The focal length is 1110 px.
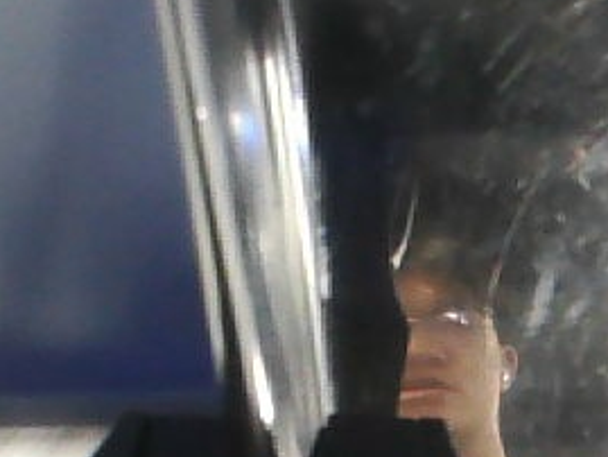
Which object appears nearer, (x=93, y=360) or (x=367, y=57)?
(x=367, y=57)

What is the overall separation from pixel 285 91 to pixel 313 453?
50 mm

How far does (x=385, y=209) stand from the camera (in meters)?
0.142

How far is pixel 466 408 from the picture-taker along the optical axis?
0.147 metres

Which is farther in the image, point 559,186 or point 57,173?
point 57,173

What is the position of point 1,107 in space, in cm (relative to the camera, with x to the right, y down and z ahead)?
(-5.6, -2.3, 20.7)

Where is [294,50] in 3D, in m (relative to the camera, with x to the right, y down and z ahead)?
(-0.001, -0.022, 0.136)

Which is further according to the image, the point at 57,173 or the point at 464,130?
the point at 57,173

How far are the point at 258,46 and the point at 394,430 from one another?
0.053 m

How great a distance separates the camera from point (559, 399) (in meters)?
0.147

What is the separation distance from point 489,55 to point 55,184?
0.095 metres

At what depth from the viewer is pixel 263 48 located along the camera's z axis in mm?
135

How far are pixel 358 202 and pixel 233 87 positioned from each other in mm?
21

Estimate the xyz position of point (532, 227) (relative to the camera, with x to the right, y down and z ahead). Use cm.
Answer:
(2.9, 0.0, 14.3)

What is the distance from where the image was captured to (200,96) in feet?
0.451

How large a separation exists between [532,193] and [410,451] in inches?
1.97

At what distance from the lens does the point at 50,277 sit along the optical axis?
203mm

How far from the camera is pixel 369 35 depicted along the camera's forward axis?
5.39 inches

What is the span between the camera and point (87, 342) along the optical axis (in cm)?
20.2

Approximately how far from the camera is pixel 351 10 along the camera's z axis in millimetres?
136

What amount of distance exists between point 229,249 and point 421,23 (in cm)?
3.6
